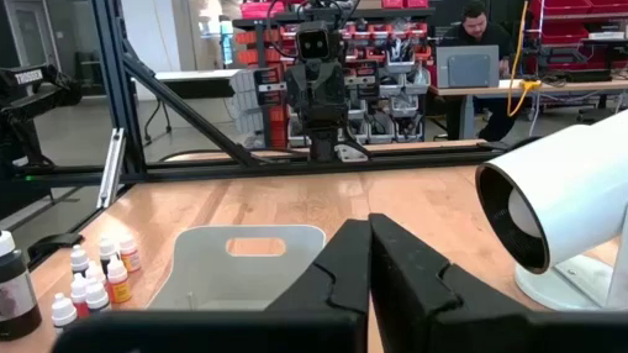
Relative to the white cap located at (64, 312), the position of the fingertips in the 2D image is higher.
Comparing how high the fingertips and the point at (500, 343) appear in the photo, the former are higher.
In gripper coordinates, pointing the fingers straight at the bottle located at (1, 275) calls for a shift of 29.3 centimetres to the left and 15.7 centimetres down.
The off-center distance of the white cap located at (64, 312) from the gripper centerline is 23.8 centimetres to the left.
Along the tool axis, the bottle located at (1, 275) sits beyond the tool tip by 19.1 centimetres.
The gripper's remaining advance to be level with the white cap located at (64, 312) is 17.9 centimetres.
